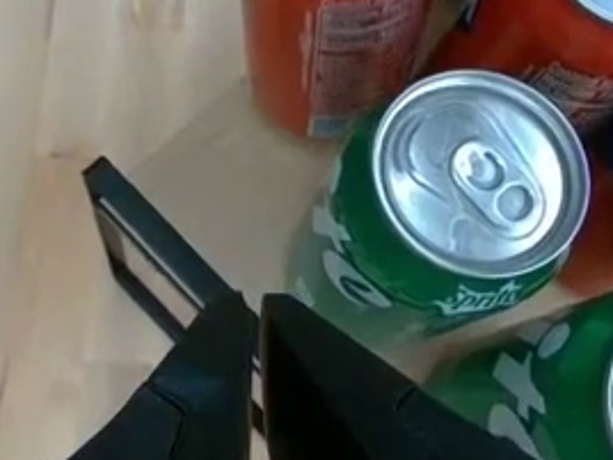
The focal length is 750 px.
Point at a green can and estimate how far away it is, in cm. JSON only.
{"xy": [444, 218], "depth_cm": 18.2}
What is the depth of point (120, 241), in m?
0.316
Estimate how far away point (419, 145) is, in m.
0.188
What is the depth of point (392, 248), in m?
0.183
